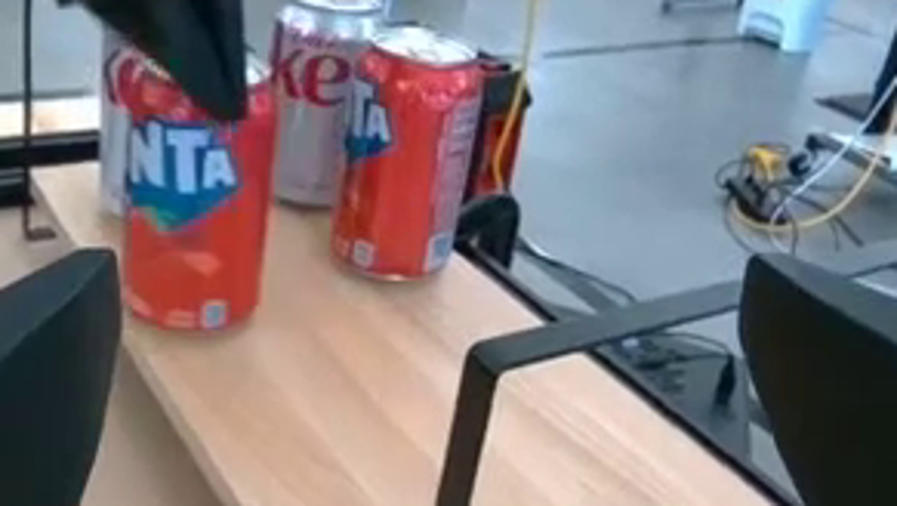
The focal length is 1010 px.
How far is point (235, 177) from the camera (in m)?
0.441
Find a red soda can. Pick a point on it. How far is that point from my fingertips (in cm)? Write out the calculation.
Where the fingertips would meet: at (441, 296), depth ≈ 10.9 cm
Red soda can: at (414, 91), depth ≈ 47.8 cm
Ahead = object depth - fingertip depth = 47.8 - 10.9 = 36.9 cm
Right of the fingertips ≈ 2.3 cm
Down from the fingertips ≈ -3.5 cm
Distance = sqrt(ahead^2 + right^2 + down^2) = sqrt(36.9^2 + 2.3^2 + (-3.5)^2) = 37.1 cm
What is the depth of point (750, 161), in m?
3.224
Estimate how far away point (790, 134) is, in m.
3.657
